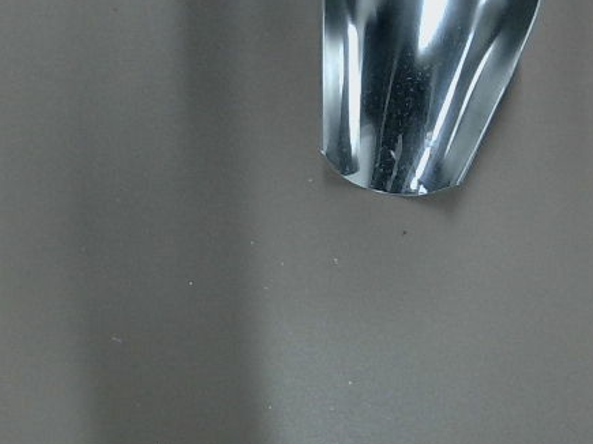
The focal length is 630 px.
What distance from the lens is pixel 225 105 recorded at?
0.320 metres

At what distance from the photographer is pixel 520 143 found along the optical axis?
0.314 m

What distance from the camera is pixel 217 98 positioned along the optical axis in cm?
32.0

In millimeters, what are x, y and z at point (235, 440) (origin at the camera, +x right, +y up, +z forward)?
(-31, -112, 333)

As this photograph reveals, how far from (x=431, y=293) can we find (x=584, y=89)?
0.426 feet

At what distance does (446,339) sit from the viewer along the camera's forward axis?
0.323 m

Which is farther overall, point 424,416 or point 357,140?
point 424,416

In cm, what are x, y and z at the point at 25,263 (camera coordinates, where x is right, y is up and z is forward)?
(-13.8, -2.1, 33.1)

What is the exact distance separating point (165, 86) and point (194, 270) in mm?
95

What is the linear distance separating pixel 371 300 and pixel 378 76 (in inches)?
4.44

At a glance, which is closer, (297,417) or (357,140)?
(357,140)

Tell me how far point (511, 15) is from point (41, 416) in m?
0.308

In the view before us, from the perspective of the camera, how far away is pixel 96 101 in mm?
323

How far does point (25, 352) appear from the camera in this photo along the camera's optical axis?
13.18 inches

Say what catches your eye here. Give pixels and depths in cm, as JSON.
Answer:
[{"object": "metal scoop", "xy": [430, 42], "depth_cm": 29.3}]

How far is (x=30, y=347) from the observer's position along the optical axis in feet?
1.097

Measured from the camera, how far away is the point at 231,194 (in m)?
0.323

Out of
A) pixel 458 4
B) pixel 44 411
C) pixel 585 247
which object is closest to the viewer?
pixel 458 4
